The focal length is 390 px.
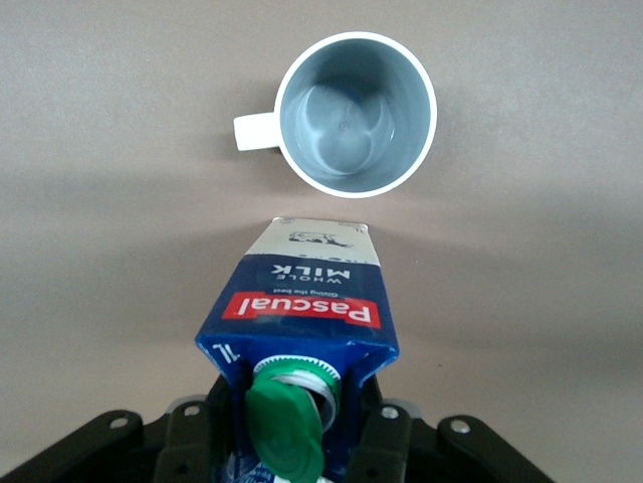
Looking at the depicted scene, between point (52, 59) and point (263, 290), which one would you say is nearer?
point (263, 290)

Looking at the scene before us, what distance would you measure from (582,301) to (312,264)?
0.267m

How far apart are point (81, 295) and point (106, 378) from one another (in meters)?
0.079

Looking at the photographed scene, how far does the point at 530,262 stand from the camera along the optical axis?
1.033 ft

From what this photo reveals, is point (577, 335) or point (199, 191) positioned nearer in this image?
point (199, 191)

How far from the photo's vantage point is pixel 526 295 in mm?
322

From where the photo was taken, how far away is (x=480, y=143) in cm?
29.0

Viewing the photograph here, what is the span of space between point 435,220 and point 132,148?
23.7 cm

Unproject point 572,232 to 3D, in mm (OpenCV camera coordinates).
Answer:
(198, -10, 309)

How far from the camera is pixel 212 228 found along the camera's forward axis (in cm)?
30.6

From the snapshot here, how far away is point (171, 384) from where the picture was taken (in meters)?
0.341

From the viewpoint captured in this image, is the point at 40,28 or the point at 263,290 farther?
the point at 40,28

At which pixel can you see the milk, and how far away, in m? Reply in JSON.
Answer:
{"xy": [301, 302], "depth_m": 0.142}

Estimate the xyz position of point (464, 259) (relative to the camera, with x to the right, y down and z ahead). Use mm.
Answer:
(113, 11, 313)

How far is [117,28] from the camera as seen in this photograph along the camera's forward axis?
269mm

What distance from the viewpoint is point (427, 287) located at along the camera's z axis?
1.047ft

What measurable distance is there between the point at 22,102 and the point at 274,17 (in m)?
0.193

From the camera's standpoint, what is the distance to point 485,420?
353mm
